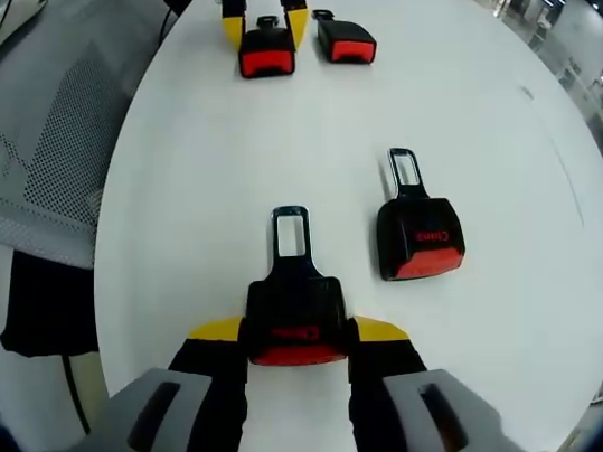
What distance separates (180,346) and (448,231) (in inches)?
6.95

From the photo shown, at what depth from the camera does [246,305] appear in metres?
0.131

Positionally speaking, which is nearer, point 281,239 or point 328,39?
point 281,239

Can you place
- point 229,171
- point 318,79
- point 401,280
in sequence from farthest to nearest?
1. point 318,79
2. point 229,171
3. point 401,280

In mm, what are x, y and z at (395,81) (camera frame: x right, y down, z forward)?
(102, -152, 203)

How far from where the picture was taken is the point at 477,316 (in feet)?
0.429

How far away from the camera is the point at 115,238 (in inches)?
5.46

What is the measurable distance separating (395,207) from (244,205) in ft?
0.309

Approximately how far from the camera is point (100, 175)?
167 mm

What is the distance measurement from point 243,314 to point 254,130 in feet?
0.438

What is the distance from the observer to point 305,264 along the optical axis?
13.2 cm

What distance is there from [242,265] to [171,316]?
0.057 meters

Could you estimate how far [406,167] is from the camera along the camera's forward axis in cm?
16.2

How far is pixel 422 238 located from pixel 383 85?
0.545 ft

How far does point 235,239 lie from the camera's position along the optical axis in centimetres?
14.3

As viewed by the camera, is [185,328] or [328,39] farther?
[328,39]

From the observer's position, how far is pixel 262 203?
5.98 inches

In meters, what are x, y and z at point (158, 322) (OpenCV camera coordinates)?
(-0.091, 0.063, 0.123)

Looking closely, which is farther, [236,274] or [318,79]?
[318,79]

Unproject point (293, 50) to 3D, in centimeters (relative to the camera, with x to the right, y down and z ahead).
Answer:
(-0.5, -15.3, 16.7)

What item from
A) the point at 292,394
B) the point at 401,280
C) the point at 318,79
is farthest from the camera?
the point at 318,79

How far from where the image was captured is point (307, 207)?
152mm

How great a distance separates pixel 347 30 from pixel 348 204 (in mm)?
190
